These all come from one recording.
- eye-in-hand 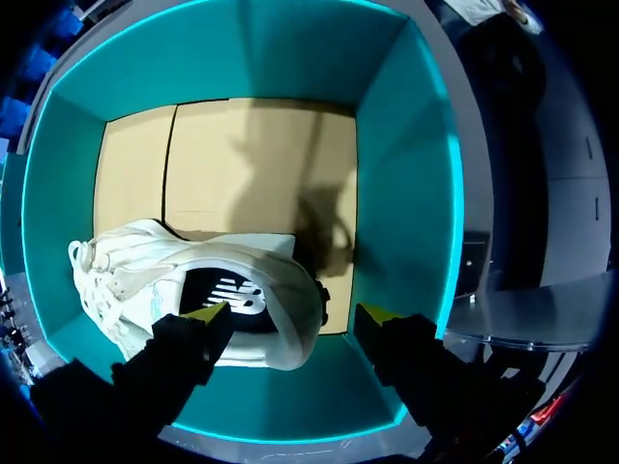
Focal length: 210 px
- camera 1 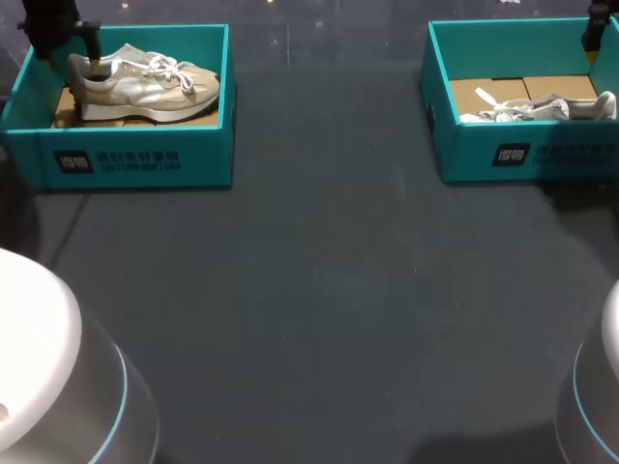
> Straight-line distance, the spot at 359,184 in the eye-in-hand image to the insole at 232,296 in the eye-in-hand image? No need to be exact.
164 mm.
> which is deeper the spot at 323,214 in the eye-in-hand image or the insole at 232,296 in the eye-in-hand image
The spot at 323,214 in the eye-in-hand image.
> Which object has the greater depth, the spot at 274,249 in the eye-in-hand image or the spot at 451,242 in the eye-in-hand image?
The spot at 274,249 in the eye-in-hand image.
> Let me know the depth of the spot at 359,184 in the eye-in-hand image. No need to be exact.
204 mm.
